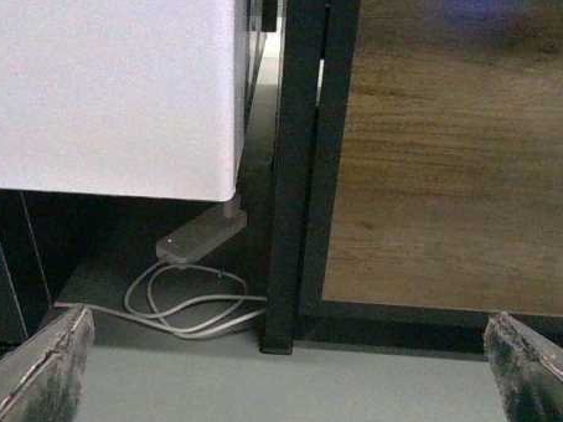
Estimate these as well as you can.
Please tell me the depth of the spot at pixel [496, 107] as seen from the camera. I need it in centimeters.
About 58.0 cm.
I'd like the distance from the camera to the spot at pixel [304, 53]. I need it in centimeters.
Somewhere near 55.2 cm.
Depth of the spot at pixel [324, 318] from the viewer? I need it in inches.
Around 32.8 in.
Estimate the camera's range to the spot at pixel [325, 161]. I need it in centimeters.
Approximately 61.7 cm.
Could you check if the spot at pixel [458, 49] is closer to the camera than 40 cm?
No
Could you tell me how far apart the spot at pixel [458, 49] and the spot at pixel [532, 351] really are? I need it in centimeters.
My estimate is 52.5 cm.
